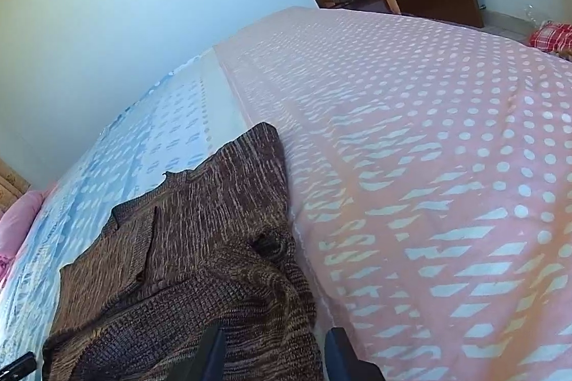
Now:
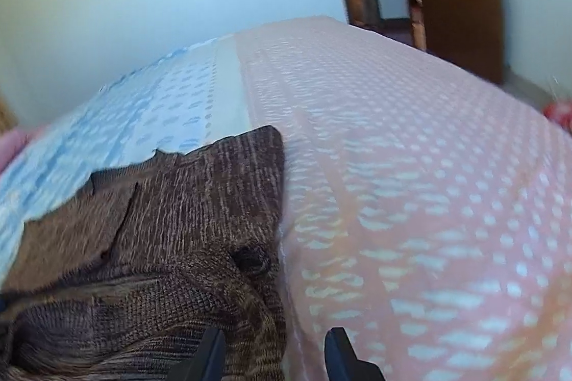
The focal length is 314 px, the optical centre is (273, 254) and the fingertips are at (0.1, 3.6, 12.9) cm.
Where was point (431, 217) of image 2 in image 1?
[427, 164]
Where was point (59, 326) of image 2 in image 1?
[111, 350]
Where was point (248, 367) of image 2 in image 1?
[283, 338]
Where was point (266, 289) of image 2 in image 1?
[288, 267]
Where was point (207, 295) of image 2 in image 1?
[237, 286]
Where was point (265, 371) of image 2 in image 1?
[296, 337]
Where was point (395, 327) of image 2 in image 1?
[414, 272]
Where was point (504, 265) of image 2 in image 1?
[506, 191]
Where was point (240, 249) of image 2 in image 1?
[257, 238]
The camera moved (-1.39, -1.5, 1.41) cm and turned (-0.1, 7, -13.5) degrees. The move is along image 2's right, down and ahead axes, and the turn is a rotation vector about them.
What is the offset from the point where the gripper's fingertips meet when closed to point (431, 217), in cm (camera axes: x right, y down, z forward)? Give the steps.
Match in image 1: (427, 164)
Lens distortion: too large to triangulate
Estimated depth ~ 21.2 cm
Right of the camera ~ 11.8 cm
Down from the camera ~ -2.8 cm
Offset = (right, down, depth) - fingertips = (11.8, -2.8, 21.2) - (0.1, 3.6, 12.9) = (11.7, -6.4, 8.3) cm
Between the fingers? no
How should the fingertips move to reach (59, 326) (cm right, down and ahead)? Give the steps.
Match in image 1: (111, 350)
Lens distortion: too large to triangulate
Estimated depth ~ 23.0 cm
Right of the camera ~ -19.2 cm
Down from the camera ~ 6.5 cm
Offset = (right, down, depth) - fingertips = (-19.2, 6.5, 23.0) - (0.1, 3.6, 12.9) = (-19.3, 2.9, 10.1) cm
Between the fingers? no
